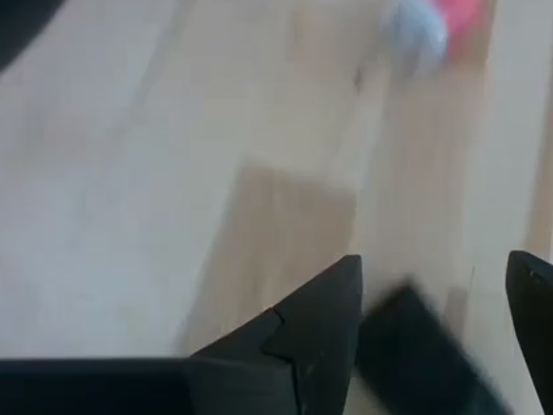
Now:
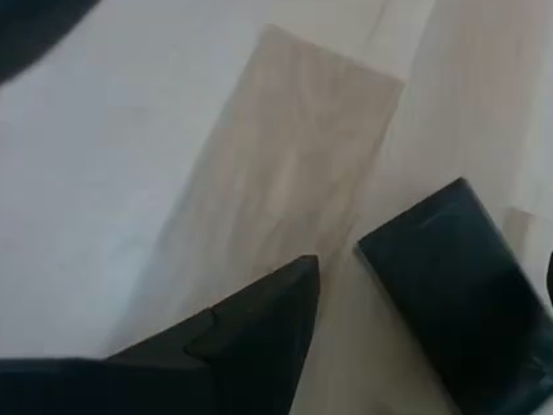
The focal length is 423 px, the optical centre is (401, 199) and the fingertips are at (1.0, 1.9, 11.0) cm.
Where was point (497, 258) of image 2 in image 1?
[441, 342]
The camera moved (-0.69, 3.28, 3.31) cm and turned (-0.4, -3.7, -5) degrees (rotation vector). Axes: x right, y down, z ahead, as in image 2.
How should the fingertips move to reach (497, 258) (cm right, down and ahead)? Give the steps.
Same point in image 1: (441, 342)
Lens distortion: small
Corrected for the turn = (441, 342) rotated by (0.4, 3.7, 5) degrees = (456, 344)
Parallax in y = 344 - 258 = 86 px
Pixels from centre = 344 - 199 = 145 px
Depth = (focal length * move down - pixels from centre * move ahead) / parallax = (423 * 3.28 - 145 * 3.31) / 86 = (1387.44 - 479.95) / 86 = 907.49 / 86 = 10.6 cm
Right of the camera = (x - centre x) * depth / focal length = (497 - 401) * 10.6 / 423 = 2.4 cm
Down from the camera = (y - centre y) * depth / focal length = (258 - 199) * 10.6 / 423 = 1.5 cm
From the fingertips = (right, down, depth) - fingertips = (2.4, 1.5, 10.6) - (1.0, 1.9, 11.0) = (1.4, -0.4, -0.4) cm
Between the fingers? yes
